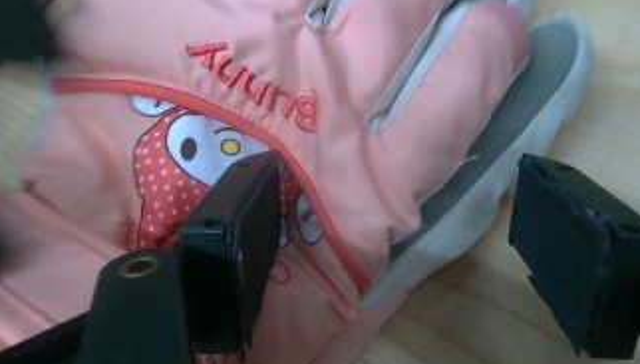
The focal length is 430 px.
camera to the spot at 227,337 distance pls
Use centimeters. No need to be exact.
Answer:
The camera sees the spot at 227,337 at a depth of 7 centimetres.
For this image, is the spot at 106,120 less than 20 centimetres away from the camera? (yes/no)
Answer:
Yes
Give me the depth of the spot at 148,98. Use centimeters. No need to be exact.
Answer:
By my estimate, the spot at 148,98 is 9 centimetres from the camera.
Is it the case that the spot at 456,281 is closer to the camera than the spot at 0,104? (yes/no)
Answer:
Yes
How much more distant than the spot at 209,239 is the spot at 549,140 in centimeters? No need to be exact.
Answer:
Depth-wise, the spot at 549,140 exceeds the spot at 209,239 by 4 centimetres.
Between the spot at 106,120 and the spot at 209,239, what's the distance in centimeters? No need to be exact.
Answer:
The 3D distance between the spot at 106,120 and the spot at 209,239 comes to 4 centimetres.
